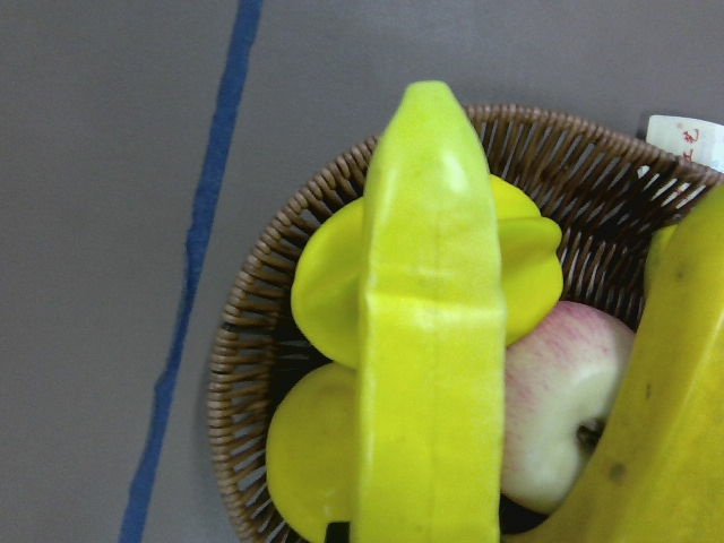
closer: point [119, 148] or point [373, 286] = point [373, 286]
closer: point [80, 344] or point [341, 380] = point [341, 380]
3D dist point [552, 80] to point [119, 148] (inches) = 7.8
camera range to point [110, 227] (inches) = 8.9
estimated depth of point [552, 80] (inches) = 9.6
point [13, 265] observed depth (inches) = 8.8
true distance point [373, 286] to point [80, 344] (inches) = 6.7
